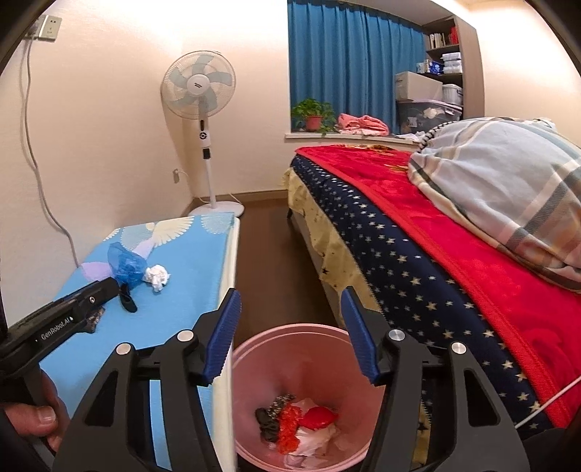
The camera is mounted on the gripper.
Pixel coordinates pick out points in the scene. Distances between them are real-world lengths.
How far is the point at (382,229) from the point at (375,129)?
1.604 meters
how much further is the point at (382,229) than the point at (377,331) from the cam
0.250 meters
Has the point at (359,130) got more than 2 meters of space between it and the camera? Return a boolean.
False
